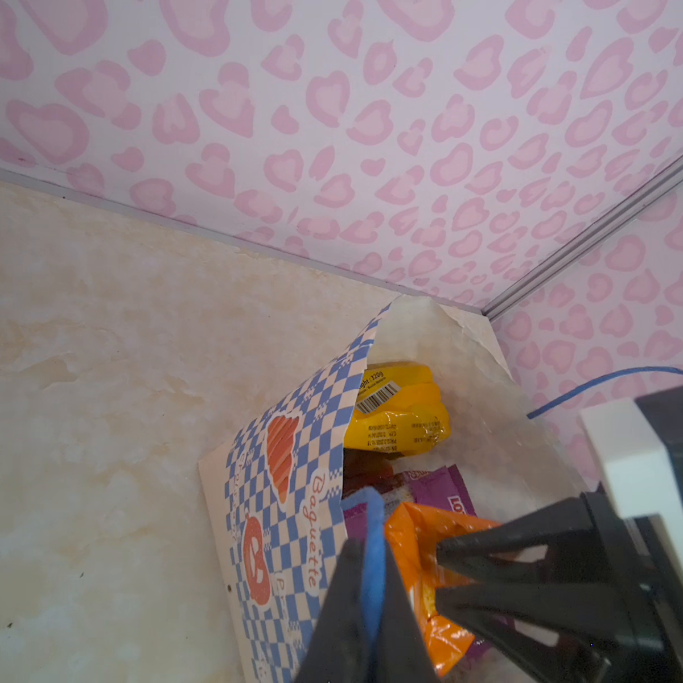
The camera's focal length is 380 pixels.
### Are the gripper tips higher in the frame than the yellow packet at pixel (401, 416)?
no

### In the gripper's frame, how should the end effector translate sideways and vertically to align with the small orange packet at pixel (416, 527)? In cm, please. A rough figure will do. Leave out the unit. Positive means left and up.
[-3, -10]

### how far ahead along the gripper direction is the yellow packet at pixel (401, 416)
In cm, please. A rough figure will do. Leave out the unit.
20

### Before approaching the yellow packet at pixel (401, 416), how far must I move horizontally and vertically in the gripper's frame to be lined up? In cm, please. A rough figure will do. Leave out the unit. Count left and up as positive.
[-4, -11]

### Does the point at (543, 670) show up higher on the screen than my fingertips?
no

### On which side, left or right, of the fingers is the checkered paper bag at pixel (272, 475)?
left

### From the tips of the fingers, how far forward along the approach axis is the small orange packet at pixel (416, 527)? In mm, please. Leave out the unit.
92

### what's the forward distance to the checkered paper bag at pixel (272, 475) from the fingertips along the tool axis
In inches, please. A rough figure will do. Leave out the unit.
5

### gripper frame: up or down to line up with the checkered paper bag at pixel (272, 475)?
down

